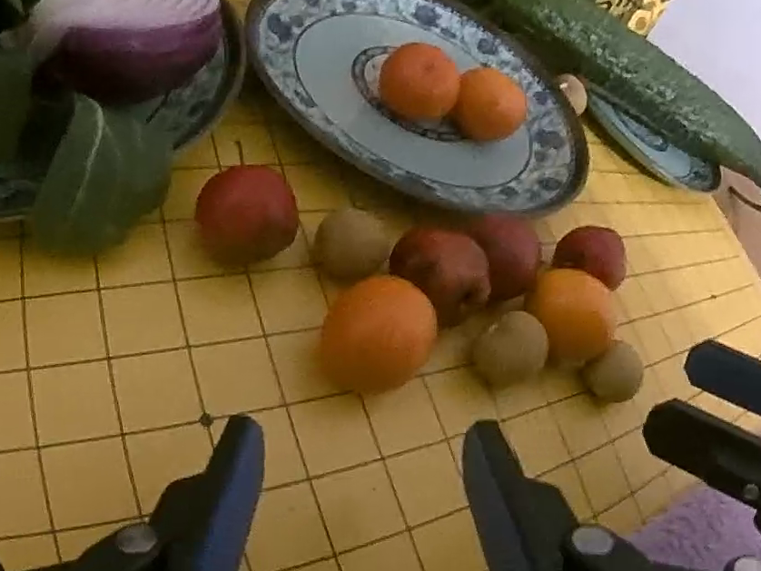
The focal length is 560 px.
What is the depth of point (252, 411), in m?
0.152
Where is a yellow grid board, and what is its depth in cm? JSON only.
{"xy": [52, 389], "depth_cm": 13.2}
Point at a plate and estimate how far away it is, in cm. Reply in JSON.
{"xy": [324, 33], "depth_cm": 24.9}
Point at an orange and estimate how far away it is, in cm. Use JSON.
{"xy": [380, 331], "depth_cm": 14.9}
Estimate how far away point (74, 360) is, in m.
0.139
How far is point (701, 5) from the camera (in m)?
0.368
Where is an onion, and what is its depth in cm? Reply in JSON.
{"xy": [122, 28], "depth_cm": 13.5}
